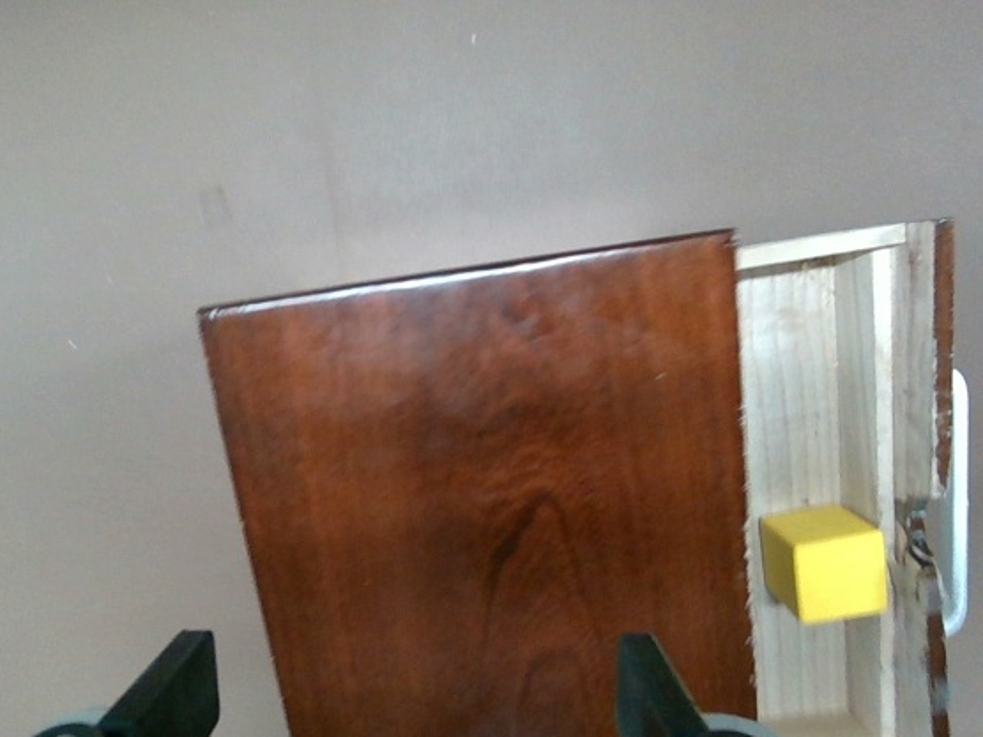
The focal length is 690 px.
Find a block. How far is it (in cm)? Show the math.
Pixel: (822, 562)
Edges: (818, 507), (830, 623)
Apparent size = sqrt((830 - 818)^2 + (623 - 507)^2) = 117 px
Physical size: about 6.8 cm
Depth = focal length * physical size / apparent size = 690 * 6.8 / 117 = 40.1 cm
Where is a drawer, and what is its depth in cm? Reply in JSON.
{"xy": [826, 387], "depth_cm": 40.9}
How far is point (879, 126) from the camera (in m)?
0.47
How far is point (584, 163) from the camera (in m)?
0.50
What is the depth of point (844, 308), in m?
0.39
